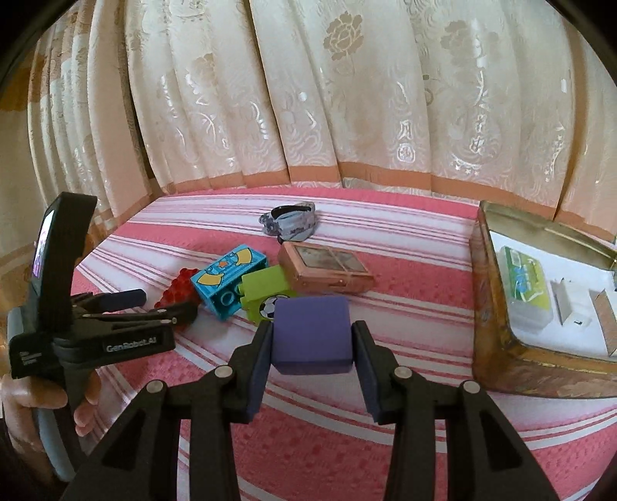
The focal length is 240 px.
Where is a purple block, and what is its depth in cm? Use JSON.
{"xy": [311, 341], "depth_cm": 10.9}
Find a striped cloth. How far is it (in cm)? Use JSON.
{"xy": [313, 444], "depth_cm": 11.0}
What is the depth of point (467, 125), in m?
0.247
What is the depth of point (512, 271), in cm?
14.5
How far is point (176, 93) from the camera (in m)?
0.325
